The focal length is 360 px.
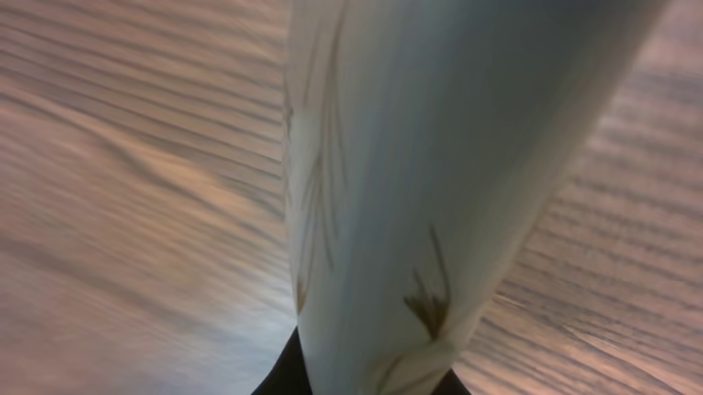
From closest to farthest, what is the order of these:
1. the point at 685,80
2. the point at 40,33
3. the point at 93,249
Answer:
1. the point at 685,80
2. the point at 40,33
3. the point at 93,249

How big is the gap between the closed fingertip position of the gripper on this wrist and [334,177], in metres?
0.068

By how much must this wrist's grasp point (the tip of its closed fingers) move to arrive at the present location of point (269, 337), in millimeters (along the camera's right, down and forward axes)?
(-40, 35, 81)

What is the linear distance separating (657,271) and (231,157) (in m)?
0.182

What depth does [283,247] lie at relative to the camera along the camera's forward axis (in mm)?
162

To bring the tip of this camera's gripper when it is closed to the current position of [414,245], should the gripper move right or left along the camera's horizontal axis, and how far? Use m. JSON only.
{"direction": "right", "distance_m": 0.027}

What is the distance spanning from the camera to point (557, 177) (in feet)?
0.454

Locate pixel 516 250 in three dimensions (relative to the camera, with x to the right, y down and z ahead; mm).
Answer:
(68, 22, 147)

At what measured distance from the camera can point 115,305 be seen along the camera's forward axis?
0.607ft

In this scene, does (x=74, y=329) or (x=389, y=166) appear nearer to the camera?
(x=389, y=166)

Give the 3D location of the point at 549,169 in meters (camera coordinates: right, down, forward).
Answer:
(0.077, -0.011, 0.138)

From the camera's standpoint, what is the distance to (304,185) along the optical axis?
15.1 centimetres

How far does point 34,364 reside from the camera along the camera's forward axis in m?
0.205

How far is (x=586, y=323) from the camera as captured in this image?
0.498 ft

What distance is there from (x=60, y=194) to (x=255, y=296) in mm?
107

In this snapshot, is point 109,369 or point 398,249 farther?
point 109,369

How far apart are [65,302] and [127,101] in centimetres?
11.8

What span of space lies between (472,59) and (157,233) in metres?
0.159

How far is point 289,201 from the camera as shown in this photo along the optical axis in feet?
0.510

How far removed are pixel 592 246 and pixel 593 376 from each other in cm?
6.3

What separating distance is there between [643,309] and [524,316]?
0.154ft

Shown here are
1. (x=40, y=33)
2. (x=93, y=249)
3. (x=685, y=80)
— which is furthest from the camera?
(x=93, y=249)

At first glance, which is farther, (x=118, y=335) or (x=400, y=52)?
(x=118, y=335)

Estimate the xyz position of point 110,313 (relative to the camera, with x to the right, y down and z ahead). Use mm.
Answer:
(-128, 61, 187)

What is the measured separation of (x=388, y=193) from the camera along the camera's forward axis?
146mm

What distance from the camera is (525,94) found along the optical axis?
0.439 feet

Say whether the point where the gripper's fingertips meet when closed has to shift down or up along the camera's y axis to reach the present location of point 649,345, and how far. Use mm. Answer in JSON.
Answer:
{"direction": "down", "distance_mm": 29}
